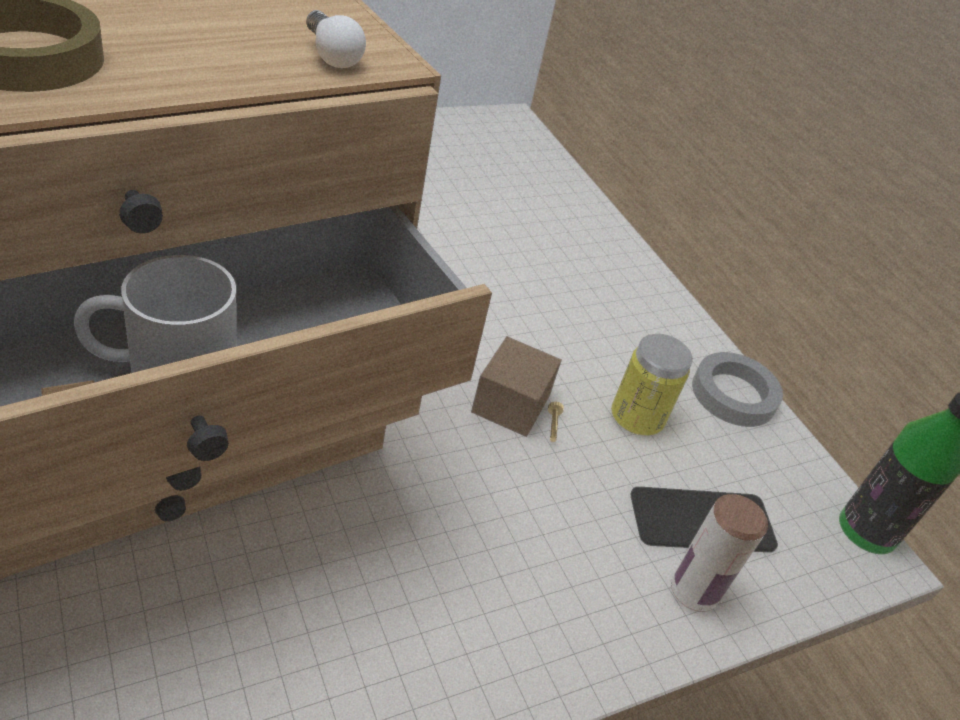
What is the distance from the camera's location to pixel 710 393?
111.6 centimetres

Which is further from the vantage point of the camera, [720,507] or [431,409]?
[431,409]

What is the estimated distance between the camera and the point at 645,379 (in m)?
1.011

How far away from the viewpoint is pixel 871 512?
0.976 m

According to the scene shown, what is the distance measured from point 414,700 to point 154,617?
246 millimetres

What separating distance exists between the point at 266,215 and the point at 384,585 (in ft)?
1.264

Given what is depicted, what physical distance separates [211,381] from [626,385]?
0.571 m

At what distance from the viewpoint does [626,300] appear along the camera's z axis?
1267 mm

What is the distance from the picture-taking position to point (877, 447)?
6.875 feet

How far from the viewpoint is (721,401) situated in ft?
3.636

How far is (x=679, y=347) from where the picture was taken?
1.028m

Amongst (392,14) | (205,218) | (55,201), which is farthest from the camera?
(392,14)

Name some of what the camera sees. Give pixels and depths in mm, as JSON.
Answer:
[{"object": "mug", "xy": [167, 300], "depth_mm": 693}, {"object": "can", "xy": [718, 552], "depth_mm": 836}]

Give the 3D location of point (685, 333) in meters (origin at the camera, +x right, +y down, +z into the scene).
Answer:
(0.289, -0.037, 1.235)

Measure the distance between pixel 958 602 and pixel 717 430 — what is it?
1053mm

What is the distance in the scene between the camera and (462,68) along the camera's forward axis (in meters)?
1.549

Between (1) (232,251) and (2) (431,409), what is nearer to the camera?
(1) (232,251)

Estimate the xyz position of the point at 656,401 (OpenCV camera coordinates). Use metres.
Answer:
(0.206, 0.048, 1.025)
